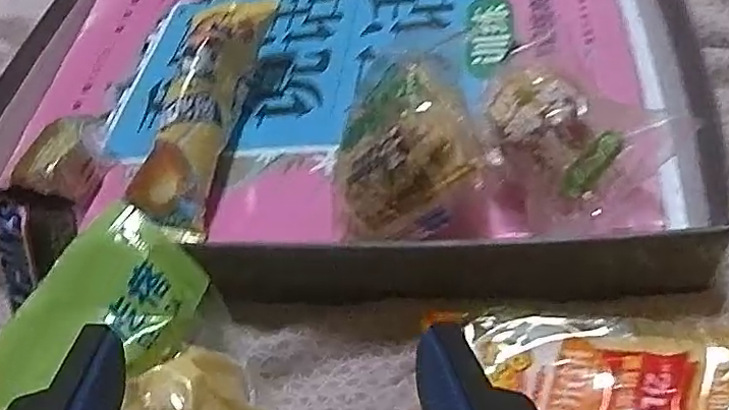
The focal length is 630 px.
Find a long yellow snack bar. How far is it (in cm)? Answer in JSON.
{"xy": [206, 94], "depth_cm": 23.0}
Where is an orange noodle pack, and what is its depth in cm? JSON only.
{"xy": [680, 402], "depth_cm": 10.9}
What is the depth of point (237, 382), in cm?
16.4
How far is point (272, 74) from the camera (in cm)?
26.4
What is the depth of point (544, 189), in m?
0.156
